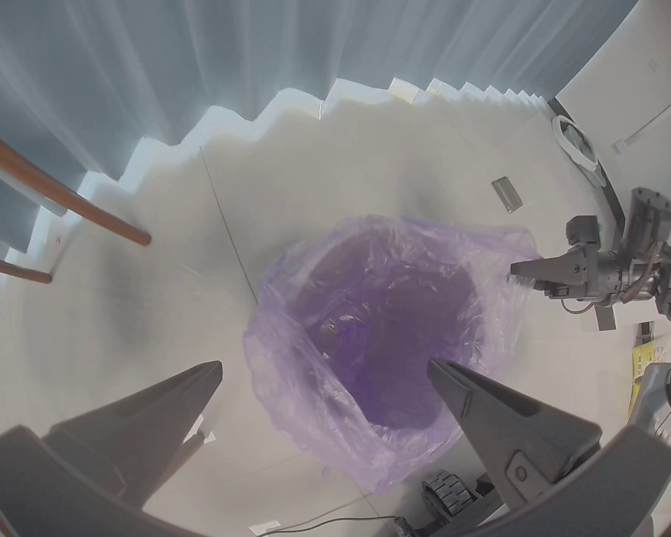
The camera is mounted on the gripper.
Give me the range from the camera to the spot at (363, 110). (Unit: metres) 0.57 metres.
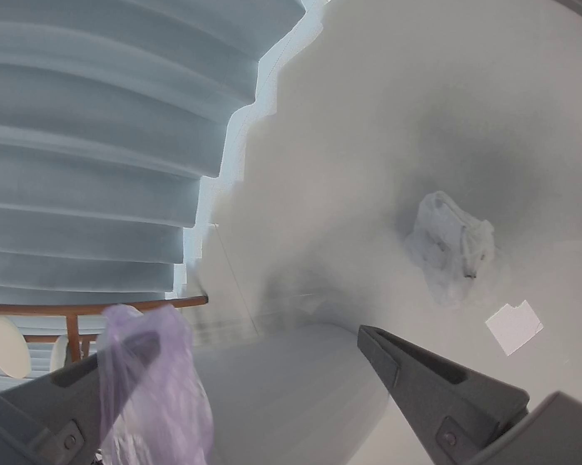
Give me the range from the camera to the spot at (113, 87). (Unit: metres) 0.31 metres.
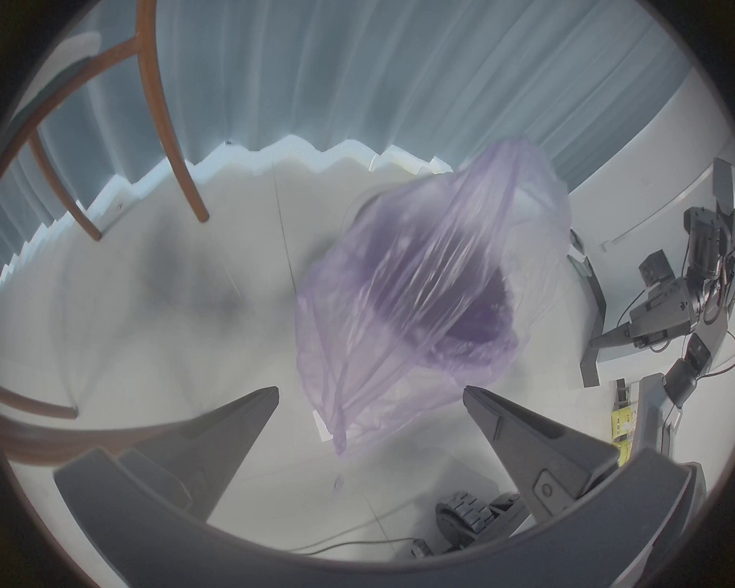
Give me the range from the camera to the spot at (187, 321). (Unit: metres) 0.28 metres.
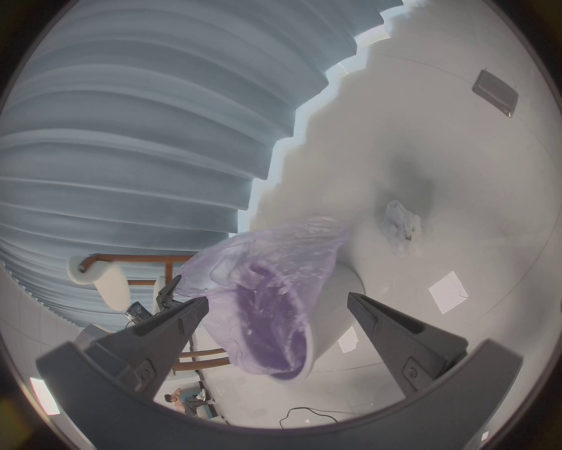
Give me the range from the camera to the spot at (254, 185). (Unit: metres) 0.75 metres.
